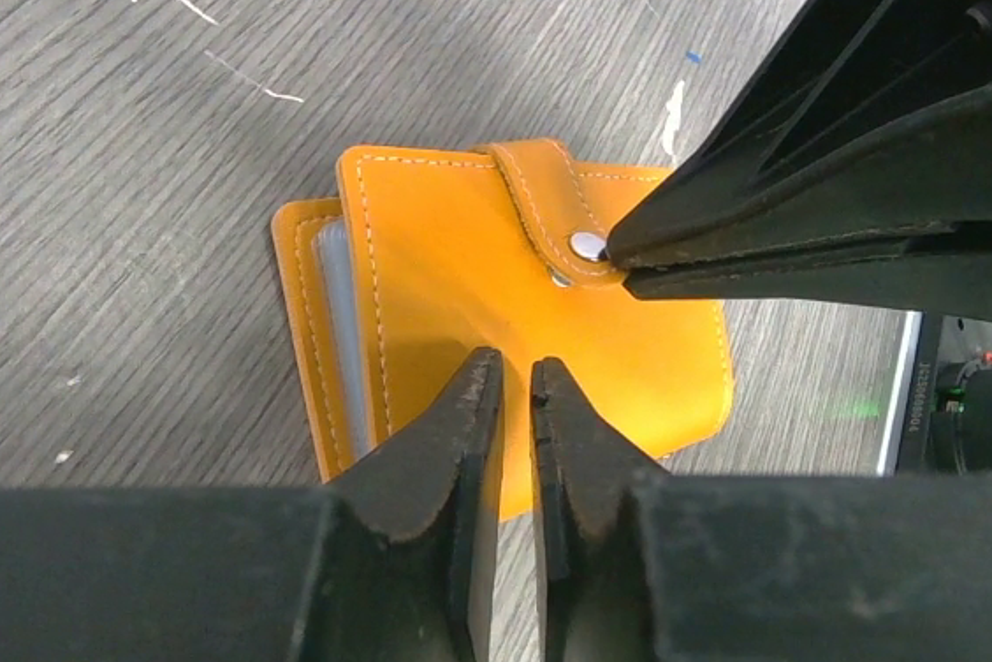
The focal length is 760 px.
Q1. How far should the end effector advance along its axis to be level with the wallet? A rough figure will do. Reply in plain English.
A1. Depth-wise, along the approach, the wallet lies in front of the fingers by 14 mm.

Q2. left shift needed to align gripper with the wallet?
A2. yes

Q3. Need the left-right offset of the strap wrt the fingertips. A rough figure will do. Reply in plain English.
A3. With respect to the gripper tips, the lateral displacement of the strap is 5 mm right.

Q4. How far should I advance the hand so its fingertips are level with the strap? A rough figure will do. Reply in plain English.
A4. Counting only the direction the gripper points, the strap is ahead of the jaw tips by 42 mm.

